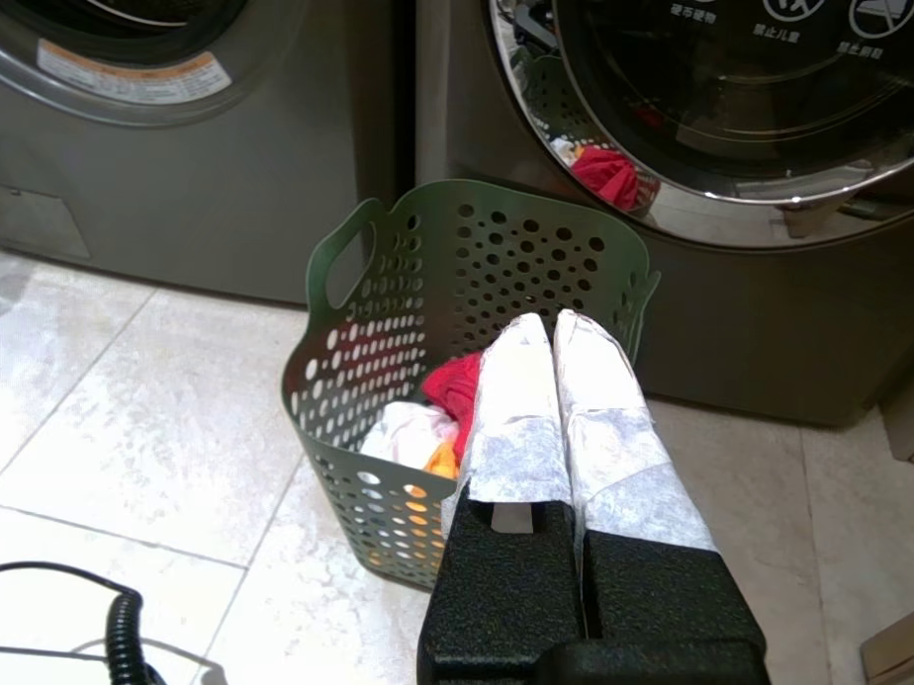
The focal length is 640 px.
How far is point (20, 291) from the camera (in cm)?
95.6
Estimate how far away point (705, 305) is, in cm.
79.2
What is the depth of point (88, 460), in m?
0.788
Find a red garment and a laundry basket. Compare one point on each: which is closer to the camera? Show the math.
Red garment: pixel (602, 169), depth ≈ 67.8 cm
Laundry basket: pixel (493, 253), depth ≈ 78.2 cm
Comparison: 67.8 < 78.2
Closer: red garment
